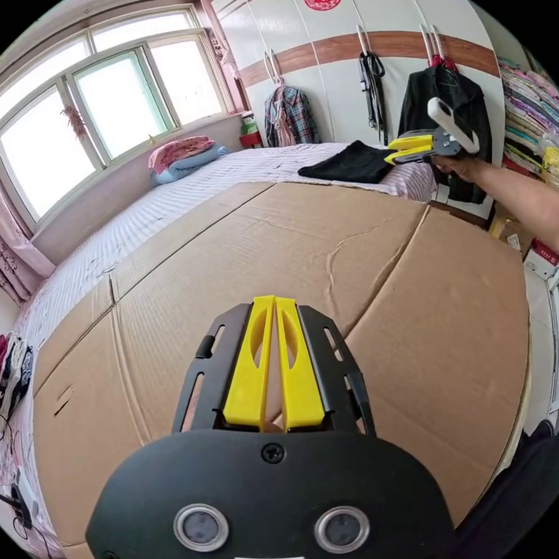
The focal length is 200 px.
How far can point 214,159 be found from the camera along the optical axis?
193.8cm

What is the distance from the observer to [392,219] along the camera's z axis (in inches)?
17.02

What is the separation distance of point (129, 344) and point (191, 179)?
1594 millimetres

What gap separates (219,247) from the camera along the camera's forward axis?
0.519 meters

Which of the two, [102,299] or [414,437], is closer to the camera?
[414,437]

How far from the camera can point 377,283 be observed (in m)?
0.320

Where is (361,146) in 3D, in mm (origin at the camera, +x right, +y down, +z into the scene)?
(507, -825, 1035)

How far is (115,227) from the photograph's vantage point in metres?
1.350

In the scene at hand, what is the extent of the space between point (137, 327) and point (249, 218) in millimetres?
431

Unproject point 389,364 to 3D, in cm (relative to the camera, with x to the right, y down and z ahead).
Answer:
(14.5, 10.7, 22.5)

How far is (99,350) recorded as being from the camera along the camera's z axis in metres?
0.374

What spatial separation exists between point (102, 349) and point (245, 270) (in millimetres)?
437

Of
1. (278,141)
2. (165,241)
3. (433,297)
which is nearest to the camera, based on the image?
(433,297)

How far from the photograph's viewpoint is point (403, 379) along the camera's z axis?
0.206m

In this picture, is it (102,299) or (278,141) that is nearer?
(102,299)

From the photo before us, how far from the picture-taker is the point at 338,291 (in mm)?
330

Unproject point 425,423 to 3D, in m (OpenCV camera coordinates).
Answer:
(0.176, 0.163, 0.160)

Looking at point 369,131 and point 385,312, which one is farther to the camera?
point 369,131

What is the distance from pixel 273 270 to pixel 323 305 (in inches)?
5.17

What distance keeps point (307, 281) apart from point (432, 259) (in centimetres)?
24.7

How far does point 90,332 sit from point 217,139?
2.953m

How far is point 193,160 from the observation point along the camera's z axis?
1.774 metres

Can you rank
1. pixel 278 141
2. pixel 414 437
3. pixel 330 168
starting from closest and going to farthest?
pixel 414 437 < pixel 330 168 < pixel 278 141
